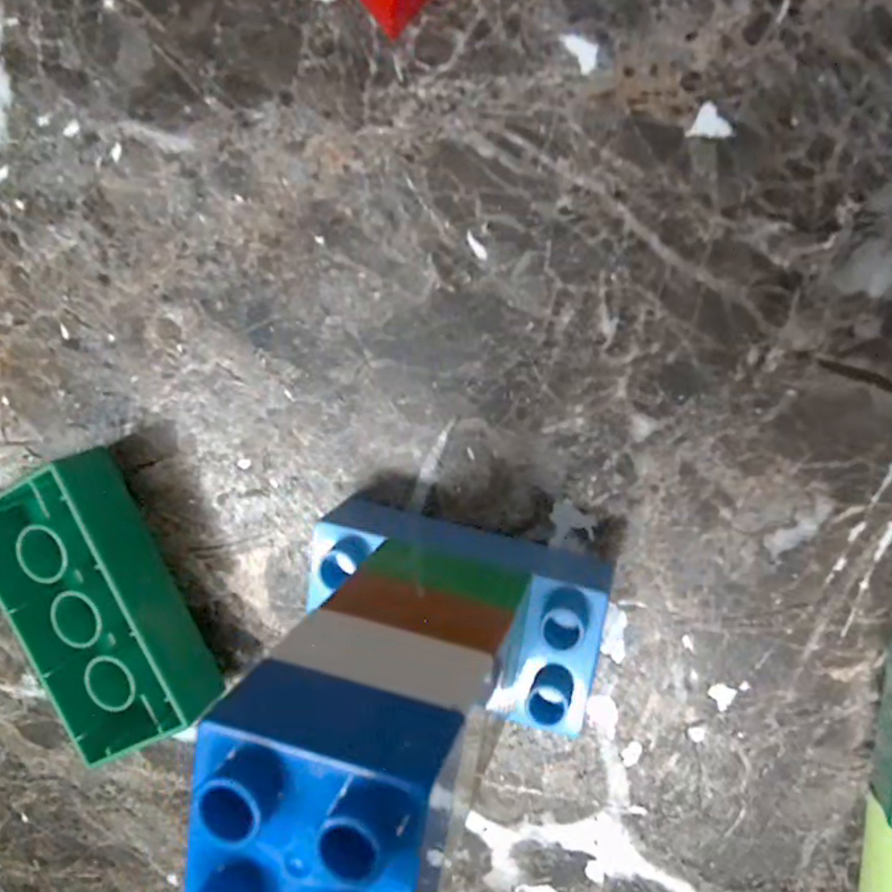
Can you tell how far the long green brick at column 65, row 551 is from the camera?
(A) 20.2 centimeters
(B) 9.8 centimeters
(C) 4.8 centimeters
(A) 20.2 centimeters
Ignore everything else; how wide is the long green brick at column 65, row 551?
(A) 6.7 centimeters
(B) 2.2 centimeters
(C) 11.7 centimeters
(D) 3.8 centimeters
(D) 3.8 centimeters
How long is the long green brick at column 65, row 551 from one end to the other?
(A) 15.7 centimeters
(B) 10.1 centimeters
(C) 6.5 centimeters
(C) 6.5 centimeters
